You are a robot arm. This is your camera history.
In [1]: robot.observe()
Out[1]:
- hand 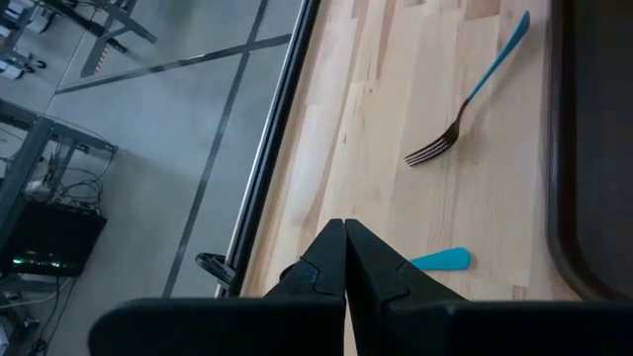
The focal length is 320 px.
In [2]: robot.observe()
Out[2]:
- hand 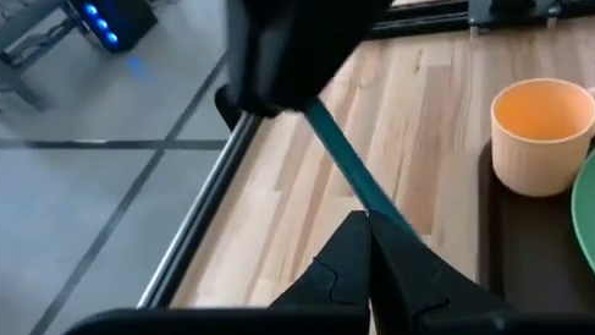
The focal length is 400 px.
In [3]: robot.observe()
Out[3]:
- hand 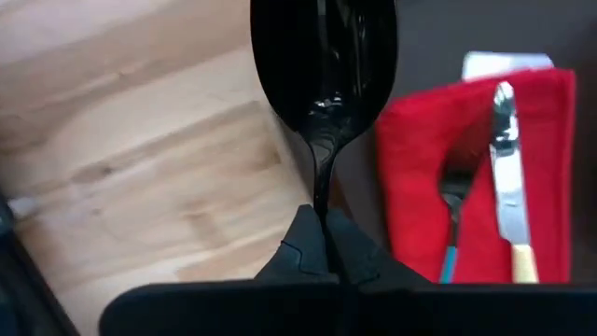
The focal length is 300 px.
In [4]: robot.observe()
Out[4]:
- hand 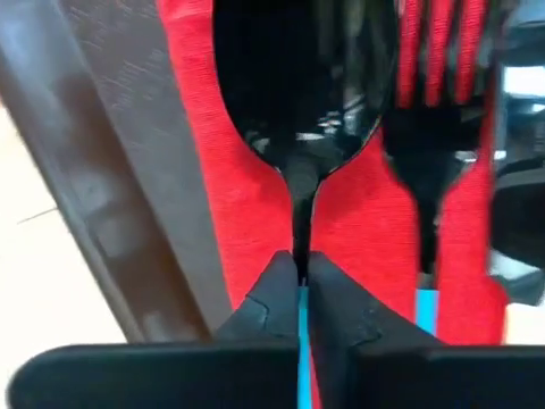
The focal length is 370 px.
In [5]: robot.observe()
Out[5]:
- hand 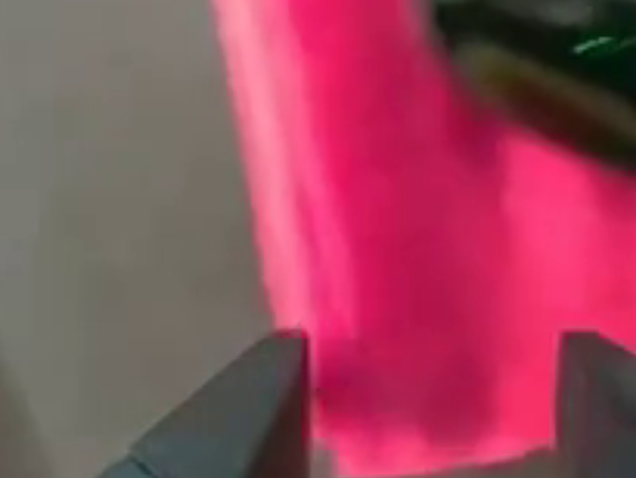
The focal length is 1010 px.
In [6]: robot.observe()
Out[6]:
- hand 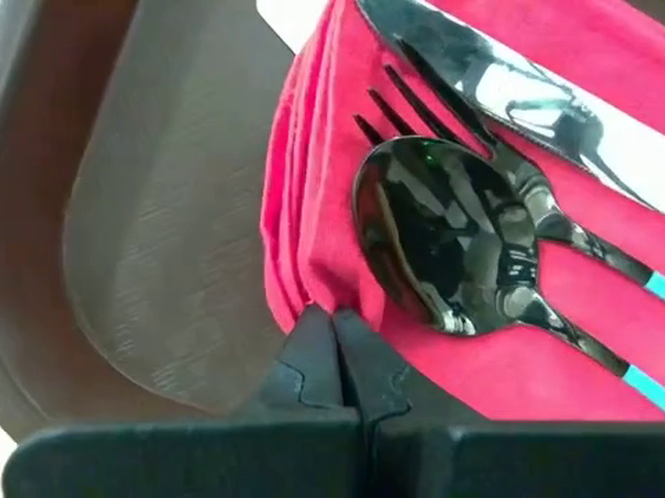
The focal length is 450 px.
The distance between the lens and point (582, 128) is 13.0cm.
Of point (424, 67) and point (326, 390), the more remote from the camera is point (424, 67).
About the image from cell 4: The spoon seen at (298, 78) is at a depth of 8.5cm.
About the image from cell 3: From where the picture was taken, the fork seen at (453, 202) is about 20.0cm away.
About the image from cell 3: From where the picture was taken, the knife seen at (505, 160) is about 19.6cm away.
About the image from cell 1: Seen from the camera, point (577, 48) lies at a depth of 30.7cm.
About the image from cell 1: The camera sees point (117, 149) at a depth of 272.5cm.
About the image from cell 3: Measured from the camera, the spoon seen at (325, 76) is 8.8cm away.
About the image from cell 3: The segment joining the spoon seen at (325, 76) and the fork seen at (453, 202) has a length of 15.5cm.
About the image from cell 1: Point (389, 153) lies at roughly 38.1cm from the camera.
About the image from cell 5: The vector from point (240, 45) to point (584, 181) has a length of 4.8cm.
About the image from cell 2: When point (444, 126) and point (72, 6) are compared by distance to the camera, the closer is point (444, 126).
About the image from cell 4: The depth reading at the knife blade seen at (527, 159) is 9.3cm.
